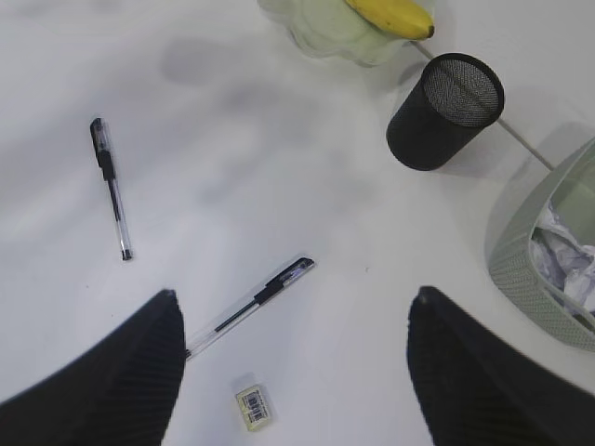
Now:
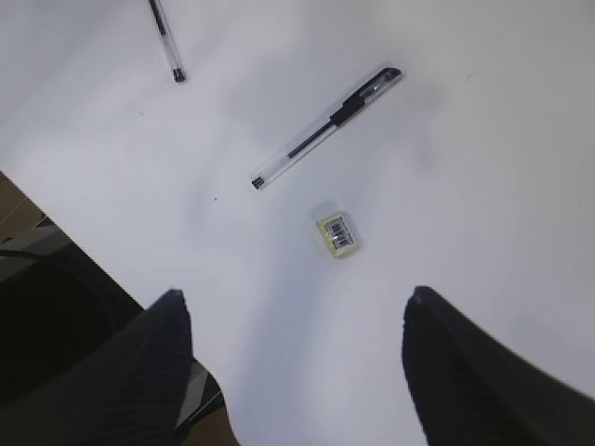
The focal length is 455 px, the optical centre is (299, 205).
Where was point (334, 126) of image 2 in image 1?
[257, 305]
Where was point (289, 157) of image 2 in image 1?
[216, 331]
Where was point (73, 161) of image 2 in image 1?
[13, 328]
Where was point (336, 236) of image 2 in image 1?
[252, 409]
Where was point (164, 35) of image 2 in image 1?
[118, 221]
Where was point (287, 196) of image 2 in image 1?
[211, 368]
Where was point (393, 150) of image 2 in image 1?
[306, 327]
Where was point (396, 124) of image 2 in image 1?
[309, 305]
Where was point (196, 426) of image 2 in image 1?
out of view
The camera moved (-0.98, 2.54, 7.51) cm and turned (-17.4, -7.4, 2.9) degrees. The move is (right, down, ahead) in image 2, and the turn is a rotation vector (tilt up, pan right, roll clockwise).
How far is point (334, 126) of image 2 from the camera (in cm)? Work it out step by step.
Same point in image 1: (257, 305)
Lens distortion: small
Corrected for the turn = (257, 305) rotated by (17.4, 7.4, -2.9) degrees = (318, 165)
Disparity in y = 165 − 126 = 39 px
Pixels from centre = 165 − 205 = -40 px
Depth = (focal length × move down − pixels from centre × move ahead) / disparity = (455 × 2.54 − (-40) × 7.51) / 39 = (1155.7 − (-300.4)) / 39 = 1456.1 / 39 = 37.3 cm
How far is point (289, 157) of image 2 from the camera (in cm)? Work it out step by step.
Same point in image 1: (216, 331)
Lens distortion: small
Corrected for the turn = (216, 331) rotated by (17.4, 7.4, -2.9) degrees = (281, 191)
Disparity in y = 191 − 157 = 34 px
Pixels from centre = 191 − 205 = -14 px
Depth = (focal length × move down − pixels from centre × move ahead) / disparity = (455 × 2.54 − (-14) × 7.51) / 34 = (1155.7 − (-105.14)) / 34 = 1260.84 / 34 = 37.1 cm
